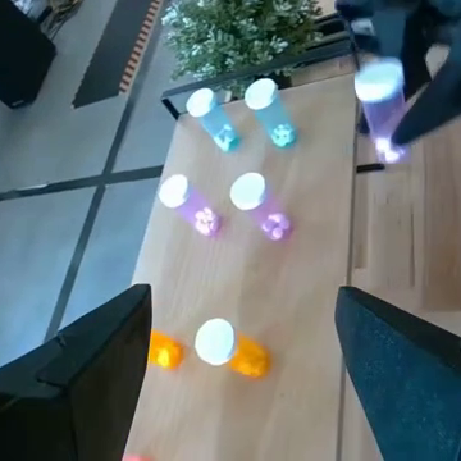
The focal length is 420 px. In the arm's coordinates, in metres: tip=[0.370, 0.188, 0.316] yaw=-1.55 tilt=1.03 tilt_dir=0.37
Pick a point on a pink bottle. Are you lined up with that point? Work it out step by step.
Pink bottle: pixel (252, 199)
Spot straight below the gripper: (385, 415)
Gap right in the image ≈ -0.048 m
Gap up in the image ≈ 0.135 m
Image right, in the arm's axes = (cos(yaw), sin(yaw)) = (cos(-1.55), sin(-1.55)) = (0.021, -1.000)
Image up, in the arm's axes = (-sin(yaw), cos(yaw)) = (1.000, 0.021)
Move = gap right × image right + gap up × image up = -0.048 × (0.021, -1.000) + 0.135 × (1.000, 0.021) = (0.134, 0.051) m
Target = tip + move = (0.370, 0.188) + (0.134, 0.051) = (0.504, 0.239) m
Length of the move = √(0.134² + 0.051²) = 0.143 m
Lined up (within 0.02 m)? 0.143 ≥ 0.02, so no
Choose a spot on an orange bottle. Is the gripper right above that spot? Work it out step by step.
Orange bottle: pixel (227, 347)
Spot straight below the gripper: (385, 415)
Gap right in the image ≈ -0.069 m
Gap up in the image ≈ 0.033 m
Image right, in the arm's axes = (cos(yaw), sin(yaw)) = (cos(-1.55), sin(-1.55)) = (0.021, -1.000)
Image up, in the arm's axes = (-sin(yaw), cos(yaw)) = (1.000, 0.021)
Move = gap right × image right + gap up × image up = -0.069 × (0.021, -1.000) + 0.033 × (1.000, 0.021) = (0.032, 0.070) m
Target = tip + move = (0.370, 0.188) + (0.032, 0.070) = (0.402, 0.258) m
Length of the move = √(0.032² + 0.070²) = 0.077 m
Lined up (within 0.02 m)? 0.077 ≥ 0.02, so no
